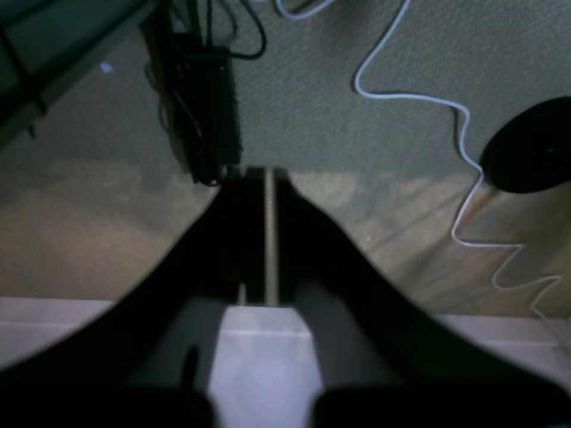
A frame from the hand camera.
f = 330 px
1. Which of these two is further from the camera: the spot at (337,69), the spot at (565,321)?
spot at (565,321)
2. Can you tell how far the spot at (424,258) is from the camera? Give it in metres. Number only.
0.720
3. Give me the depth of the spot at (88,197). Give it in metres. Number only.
0.588
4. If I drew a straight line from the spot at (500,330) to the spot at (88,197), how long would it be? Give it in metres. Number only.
1.010
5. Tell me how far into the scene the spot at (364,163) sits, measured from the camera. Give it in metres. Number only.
0.556
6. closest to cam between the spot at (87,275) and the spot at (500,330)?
spot at (87,275)
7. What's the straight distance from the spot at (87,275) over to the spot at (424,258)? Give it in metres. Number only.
0.766
